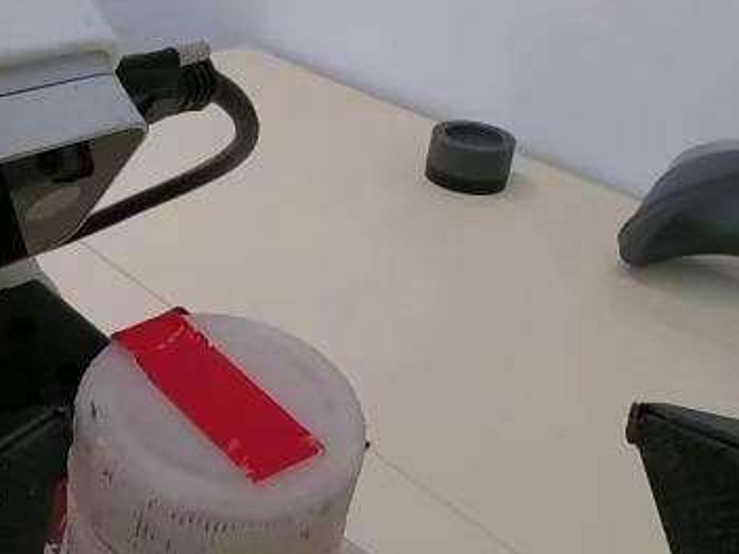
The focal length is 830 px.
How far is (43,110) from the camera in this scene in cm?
11.0

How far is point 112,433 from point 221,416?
0.015m

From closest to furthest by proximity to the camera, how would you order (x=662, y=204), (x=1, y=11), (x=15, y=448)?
(x=15, y=448) → (x=1, y=11) → (x=662, y=204)

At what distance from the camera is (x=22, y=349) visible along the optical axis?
146 millimetres

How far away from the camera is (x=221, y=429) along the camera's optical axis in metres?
0.108

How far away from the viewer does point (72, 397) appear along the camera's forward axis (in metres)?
0.141

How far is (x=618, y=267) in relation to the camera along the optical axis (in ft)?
1.889

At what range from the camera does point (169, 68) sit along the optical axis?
0.142 m

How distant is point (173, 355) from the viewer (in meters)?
0.118

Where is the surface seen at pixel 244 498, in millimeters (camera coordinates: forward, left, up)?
(100, 16, -28)

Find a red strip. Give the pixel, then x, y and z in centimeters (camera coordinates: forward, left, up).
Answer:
[223,401], at (11.2, 2.0, -1.7)

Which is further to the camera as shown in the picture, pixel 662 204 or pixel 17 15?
pixel 662 204

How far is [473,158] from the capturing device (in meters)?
0.642

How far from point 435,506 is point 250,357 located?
0.247 m

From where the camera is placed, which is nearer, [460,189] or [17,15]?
[17,15]

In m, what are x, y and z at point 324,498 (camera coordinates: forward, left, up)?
(0.104, 0.006, -0.028)
